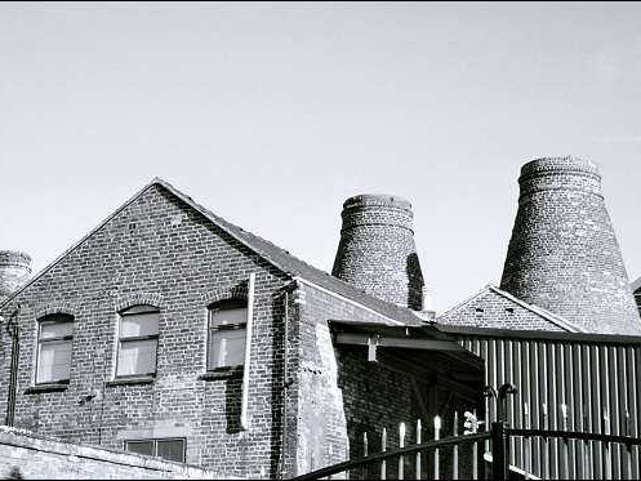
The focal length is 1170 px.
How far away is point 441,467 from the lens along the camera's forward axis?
22.8 m

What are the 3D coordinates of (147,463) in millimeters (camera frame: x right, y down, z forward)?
(-2326, 3004, 15658)

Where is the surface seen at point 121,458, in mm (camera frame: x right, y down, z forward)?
(-2582, 2833, 15114)

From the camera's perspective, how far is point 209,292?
68.9 ft

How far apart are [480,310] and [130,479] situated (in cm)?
1456

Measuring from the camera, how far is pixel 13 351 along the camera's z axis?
22.6 metres

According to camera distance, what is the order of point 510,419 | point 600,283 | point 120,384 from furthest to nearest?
point 600,283
point 120,384
point 510,419

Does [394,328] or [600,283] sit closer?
[394,328]

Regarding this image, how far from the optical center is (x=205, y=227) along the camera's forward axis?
21498 millimetres

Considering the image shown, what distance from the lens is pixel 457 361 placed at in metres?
22.0

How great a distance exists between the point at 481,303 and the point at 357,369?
26.1 ft

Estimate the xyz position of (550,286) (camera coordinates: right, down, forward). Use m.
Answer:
(6.03, 1.22, 30.72)

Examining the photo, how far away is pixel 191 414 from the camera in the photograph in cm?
2029

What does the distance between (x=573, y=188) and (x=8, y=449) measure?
854 inches

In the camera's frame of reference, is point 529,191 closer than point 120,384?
No

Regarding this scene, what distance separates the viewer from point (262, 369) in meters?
19.9

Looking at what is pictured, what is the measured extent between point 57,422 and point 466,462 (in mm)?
8096

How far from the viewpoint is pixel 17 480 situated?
521 inches

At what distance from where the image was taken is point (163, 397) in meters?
20.7

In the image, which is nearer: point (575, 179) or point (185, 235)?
point (185, 235)

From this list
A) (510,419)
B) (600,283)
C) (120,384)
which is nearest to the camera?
(510,419)

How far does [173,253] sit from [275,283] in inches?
93.9

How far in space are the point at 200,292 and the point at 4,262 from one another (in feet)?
81.1
